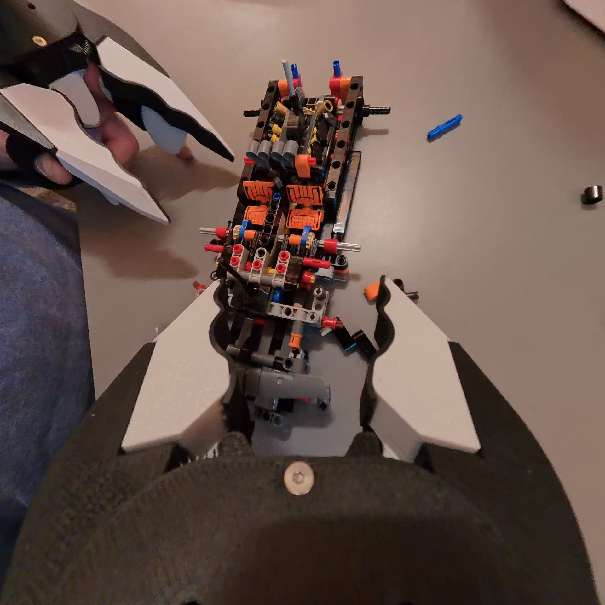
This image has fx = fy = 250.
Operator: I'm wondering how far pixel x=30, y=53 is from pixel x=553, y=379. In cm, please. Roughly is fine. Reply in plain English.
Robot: Around 35 centimetres.
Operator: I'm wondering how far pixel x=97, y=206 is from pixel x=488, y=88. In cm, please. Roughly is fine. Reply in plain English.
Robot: Around 35 centimetres.
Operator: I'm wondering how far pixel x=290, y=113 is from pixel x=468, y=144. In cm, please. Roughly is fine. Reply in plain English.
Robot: Around 13 centimetres.
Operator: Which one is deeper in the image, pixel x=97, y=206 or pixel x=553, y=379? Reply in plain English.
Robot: Pixel x=97, y=206, I'd say.
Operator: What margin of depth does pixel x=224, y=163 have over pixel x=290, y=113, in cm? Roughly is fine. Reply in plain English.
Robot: I'd say 6 centimetres.
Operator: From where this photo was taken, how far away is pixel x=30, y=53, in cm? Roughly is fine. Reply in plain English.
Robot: I'd say 15 centimetres.
